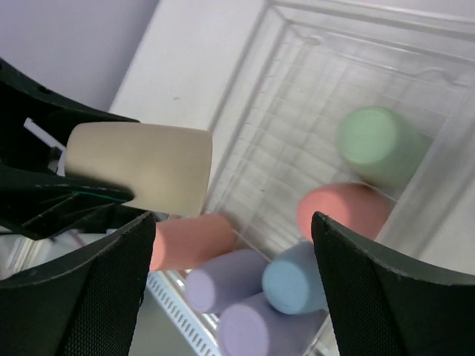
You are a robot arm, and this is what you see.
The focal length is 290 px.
Input: How far are the pincers' tips from the green cup in cm?
Output: Close to 16.1 cm.
